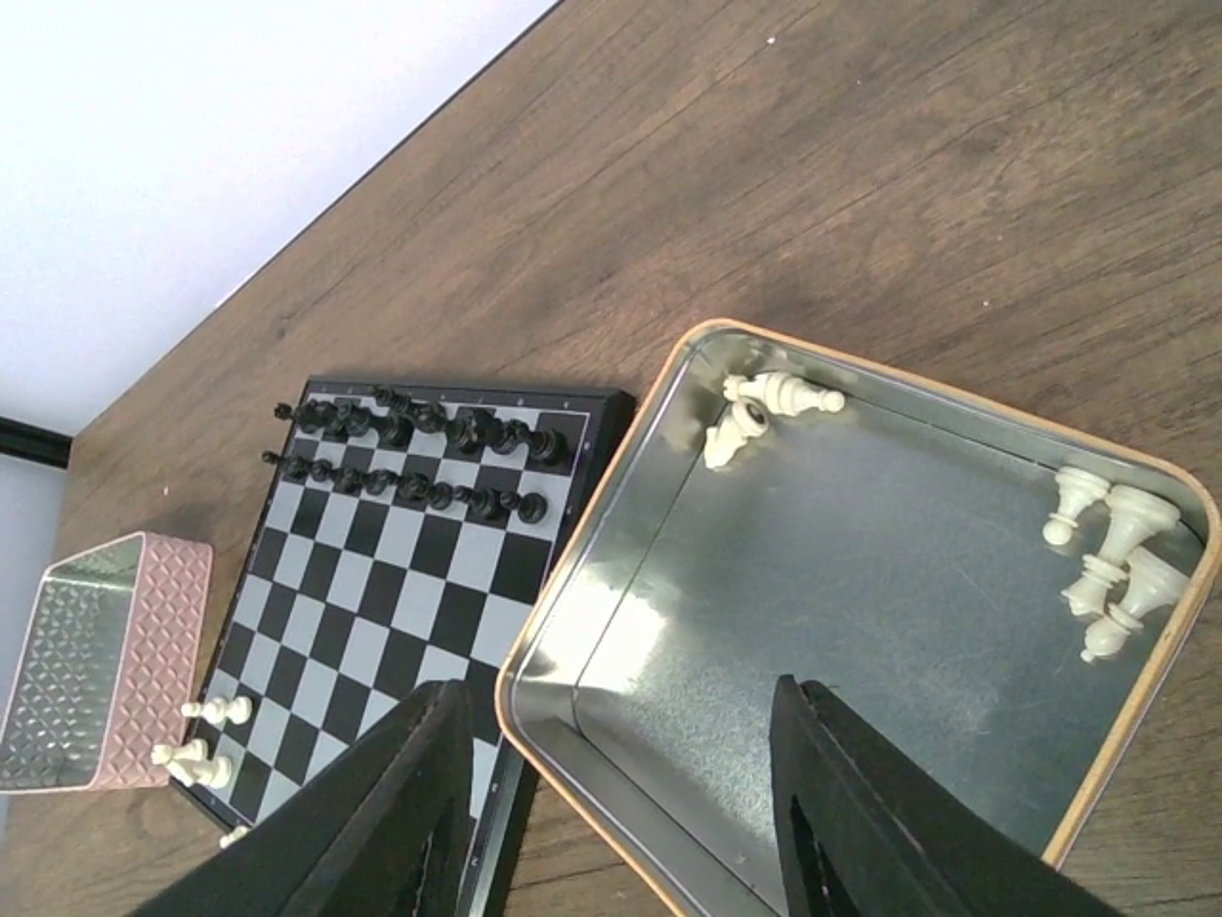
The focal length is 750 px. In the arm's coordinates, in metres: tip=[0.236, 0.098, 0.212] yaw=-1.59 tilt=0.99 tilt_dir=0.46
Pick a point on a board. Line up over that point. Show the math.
Board: pixel (371, 597)
Where the gripper would land: (965, 755)
Gap right in the picture ≈ -0.292 m
Gap up in the picture ≈ 0.083 m
Picture right, in the arm's axes = (cos(yaw), sin(yaw)) = (cos(-1.59), sin(-1.59)) = (-0.019, -1.000)
Picture up, in the arm's axes = (-sin(yaw), cos(yaw)) = (1.000, -0.019)
Move = gap right × picture right + gap up × picture up = -0.292 × (-0.019, -1.000) + 0.083 × (1.000, -0.019) = (0.089, 0.290) m
New position = tip + move = (0.236, 0.098) + (0.089, 0.290) = (0.325, 0.388) m
Distance to move = √(0.089² + 0.290²) = 0.303 m
Lined up before moving (within 0.02 m)? 0.303 ≥ 0.02, so no
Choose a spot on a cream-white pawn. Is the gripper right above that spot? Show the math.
Cream-white pawn: pixel (783, 392)
Where the gripper would land: (965, 755)
Gap right in the picture ≈ -0.043 m
Gap up in the picture ≈ 0.136 m
Picture right, in the arm's axes = (cos(yaw), sin(yaw)) = (cos(-1.59), sin(-1.59)) = (-0.019, -1.000)
Picture up, in the arm's axes = (-sin(yaw), cos(yaw)) = (1.000, -0.019)
Move = gap right × picture right + gap up × picture up = -0.043 × (-0.019, -1.000) + 0.136 × (1.000, -0.019) = (0.137, 0.040) m
New position = tip + move = (0.236, 0.098) + (0.137, 0.040) = (0.373, 0.138) m
Distance to move = √(0.137² + 0.040²) = 0.143 m
Lined up (within 0.02 m)? 0.143 ≥ 0.02, so no
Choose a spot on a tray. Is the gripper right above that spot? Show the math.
Tray: pixel (863, 554)
Where the gripper would land: (965, 755)
Gap right in the picture ≈ -0.024 m
Gap up in the picture ≈ 0.072 m
Picture right, in the arm's axes = (cos(yaw), sin(yaw)) = (cos(-1.59), sin(-1.59)) = (-0.019, -1.000)
Picture up, in the arm's axes = (-sin(yaw), cos(yaw)) = (1.000, -0.019)
Move = gap right × picture right + gap up × picture up = -0.024 × (-0.019, -1.000) + 0.072 × (1.000, -0.019) = (0.072, 0.023) m
New position = tip + move = (0.236, 0.098) + (0.072, 0.023) = (0.308, 0.121) m
Distance to move = √(0.072² + 0.023²) = 0.076 m
Lined up (within 0.02 m)? 0.076 ≥ 0.02, so no
